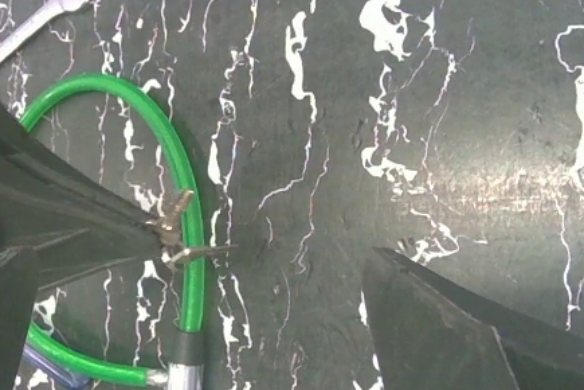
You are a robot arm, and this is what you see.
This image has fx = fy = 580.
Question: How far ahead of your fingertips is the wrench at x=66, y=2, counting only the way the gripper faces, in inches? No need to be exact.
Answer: about 12 in

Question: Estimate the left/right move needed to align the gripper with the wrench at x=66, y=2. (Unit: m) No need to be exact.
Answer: 0.10 m to the left

